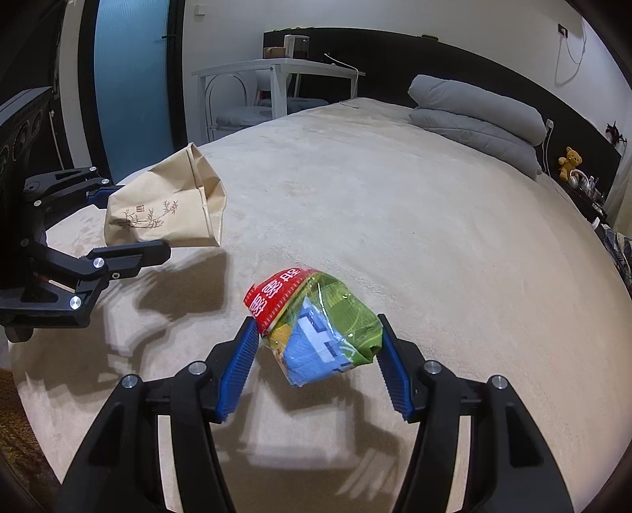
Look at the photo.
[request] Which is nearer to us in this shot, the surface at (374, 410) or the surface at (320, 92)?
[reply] The surface at (374, 410) is closest.
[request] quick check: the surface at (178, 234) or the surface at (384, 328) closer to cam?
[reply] That would be the surface at (384, 328).
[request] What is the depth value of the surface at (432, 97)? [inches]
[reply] Looks like 31.6 in.
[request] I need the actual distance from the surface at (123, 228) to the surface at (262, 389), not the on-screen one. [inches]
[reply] That's roughly 5.7 in.
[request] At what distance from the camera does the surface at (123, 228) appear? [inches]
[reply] Close to 4.9 in.
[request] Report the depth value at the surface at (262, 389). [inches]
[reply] 5.7 in from the camera.
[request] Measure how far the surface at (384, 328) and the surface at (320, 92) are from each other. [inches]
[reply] Looks like 77.4 in.
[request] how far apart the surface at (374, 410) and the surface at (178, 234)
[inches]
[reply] About 6.7 in, straight-line.
